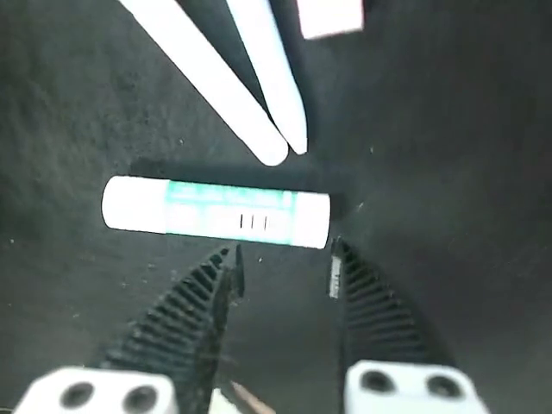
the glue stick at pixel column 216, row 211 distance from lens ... 0.145 m
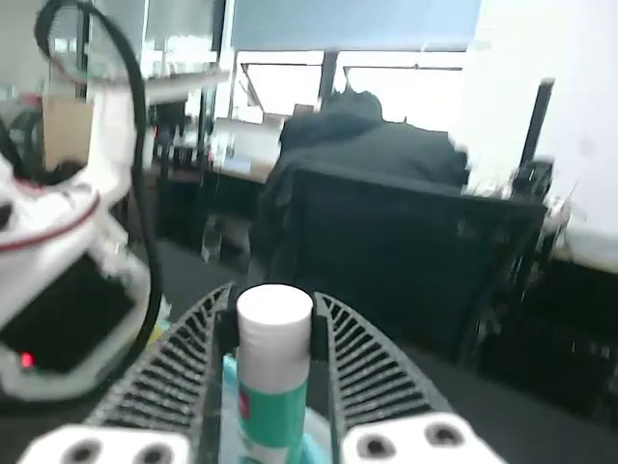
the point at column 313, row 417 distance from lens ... 0.352 m
